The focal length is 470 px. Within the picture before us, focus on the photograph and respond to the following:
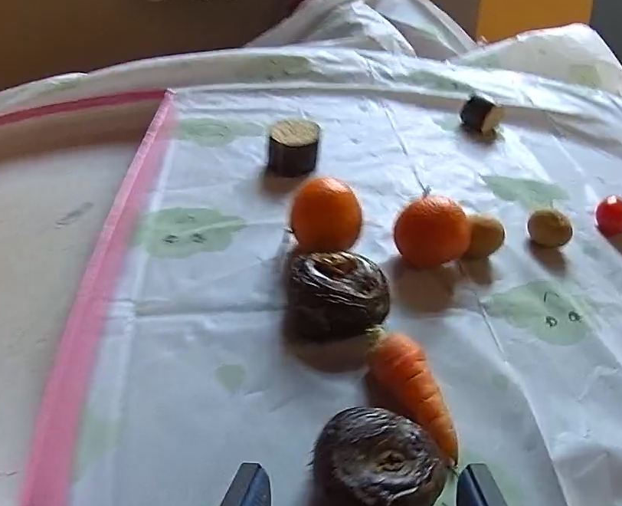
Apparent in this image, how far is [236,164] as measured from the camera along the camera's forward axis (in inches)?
12.26

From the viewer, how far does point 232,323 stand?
205 mm

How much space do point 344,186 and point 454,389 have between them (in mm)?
109

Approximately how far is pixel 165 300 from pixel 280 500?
109 millimetres

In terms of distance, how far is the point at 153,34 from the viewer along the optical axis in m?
1.120

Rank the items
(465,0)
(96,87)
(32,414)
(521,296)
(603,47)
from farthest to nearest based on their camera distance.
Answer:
(465,0), (603,47), (96,87), (521,296), (32,414)

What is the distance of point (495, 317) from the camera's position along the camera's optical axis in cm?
21.9

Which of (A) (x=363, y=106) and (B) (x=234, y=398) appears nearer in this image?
(B) (x=234, y=398)

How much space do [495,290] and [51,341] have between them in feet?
0.721

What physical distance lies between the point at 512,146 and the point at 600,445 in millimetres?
282

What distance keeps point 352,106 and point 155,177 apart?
0.185 meters

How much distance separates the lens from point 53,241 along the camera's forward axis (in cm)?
23.7

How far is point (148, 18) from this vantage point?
109.1cm

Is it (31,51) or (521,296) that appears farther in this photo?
(31,51)

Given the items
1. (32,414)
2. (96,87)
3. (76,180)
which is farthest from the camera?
(96,87)

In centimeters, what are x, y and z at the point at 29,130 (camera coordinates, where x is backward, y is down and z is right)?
(-31.8, -10.7, -22.2)

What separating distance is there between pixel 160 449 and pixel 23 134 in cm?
29.3

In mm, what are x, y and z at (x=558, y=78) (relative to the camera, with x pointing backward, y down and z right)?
(-661, -306, 387)

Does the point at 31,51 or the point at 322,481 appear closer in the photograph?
the point at 322,481

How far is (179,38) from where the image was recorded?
1.136 m

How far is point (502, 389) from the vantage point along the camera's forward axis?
18.4cm

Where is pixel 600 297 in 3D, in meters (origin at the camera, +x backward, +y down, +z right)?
(-0.237, 0.020, 0.168)

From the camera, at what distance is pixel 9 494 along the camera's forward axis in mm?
133
